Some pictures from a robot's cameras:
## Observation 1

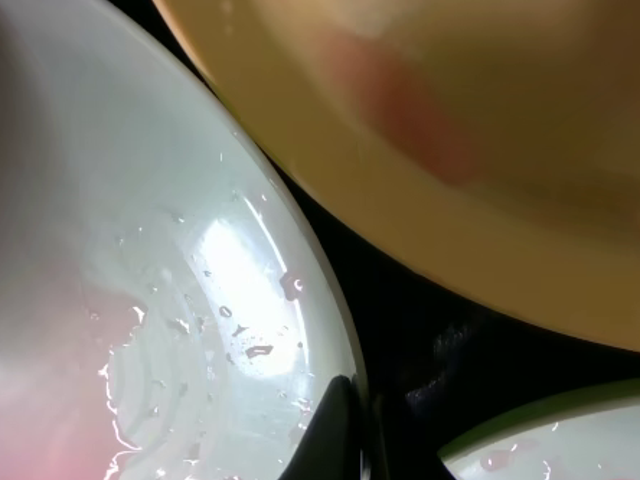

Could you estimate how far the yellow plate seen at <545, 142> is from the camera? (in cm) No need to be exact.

The depth is 9 cm.

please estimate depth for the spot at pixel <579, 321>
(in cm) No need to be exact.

Roughly 9 cm.

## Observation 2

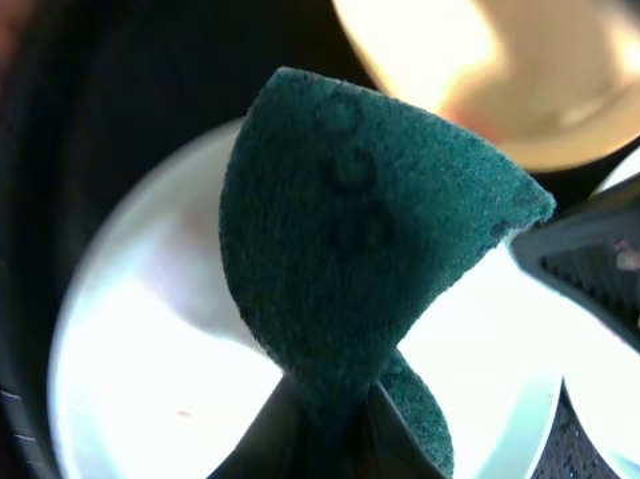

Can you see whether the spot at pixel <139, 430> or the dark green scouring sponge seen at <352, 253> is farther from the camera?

The spot at pixel <139, 430> is the farther one.

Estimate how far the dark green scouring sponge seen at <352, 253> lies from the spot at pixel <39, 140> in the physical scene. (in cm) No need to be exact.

Roughly 13 cm.

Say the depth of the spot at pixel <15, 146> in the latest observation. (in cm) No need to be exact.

Its depth is about 15 cm.

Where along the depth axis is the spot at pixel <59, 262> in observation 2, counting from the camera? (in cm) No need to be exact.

Maybe 15 cm.

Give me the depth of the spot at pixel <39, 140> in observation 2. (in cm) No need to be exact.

15 cm, roughly.

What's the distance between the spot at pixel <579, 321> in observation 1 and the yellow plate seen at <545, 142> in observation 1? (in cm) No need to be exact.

roughly 4 cm

